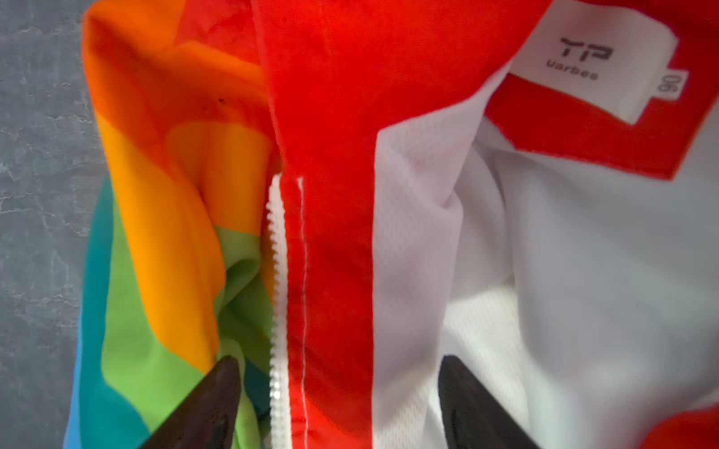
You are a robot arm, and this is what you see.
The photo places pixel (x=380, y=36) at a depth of three inches.
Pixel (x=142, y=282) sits three inches from the camera.
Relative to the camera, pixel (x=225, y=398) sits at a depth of four inches.
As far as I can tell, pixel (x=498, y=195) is five inches from the camera.
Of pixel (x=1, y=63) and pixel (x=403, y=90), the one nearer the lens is pixel (x=403, y=90).
